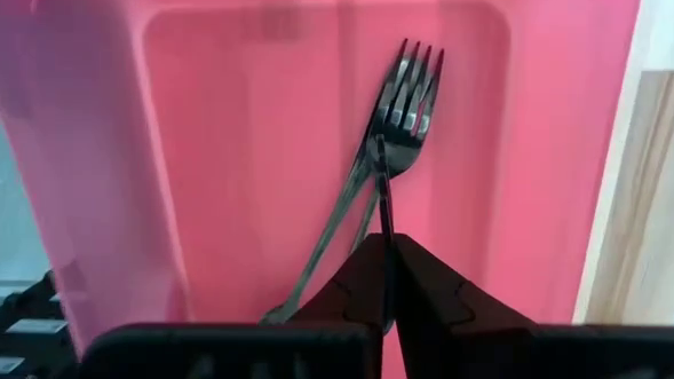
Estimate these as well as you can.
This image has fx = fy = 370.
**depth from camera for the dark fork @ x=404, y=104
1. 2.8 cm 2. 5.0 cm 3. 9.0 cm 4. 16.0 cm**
4. 16.0 cm

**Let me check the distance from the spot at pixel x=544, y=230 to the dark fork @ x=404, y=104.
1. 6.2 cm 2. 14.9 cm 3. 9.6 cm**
3. 9.6 cm

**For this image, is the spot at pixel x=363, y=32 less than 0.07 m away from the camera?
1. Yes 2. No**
2. No

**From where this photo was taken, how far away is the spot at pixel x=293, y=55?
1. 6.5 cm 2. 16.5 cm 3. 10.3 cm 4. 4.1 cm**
2. 16.5 cm

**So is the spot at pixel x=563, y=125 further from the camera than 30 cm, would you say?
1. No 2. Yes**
1. No

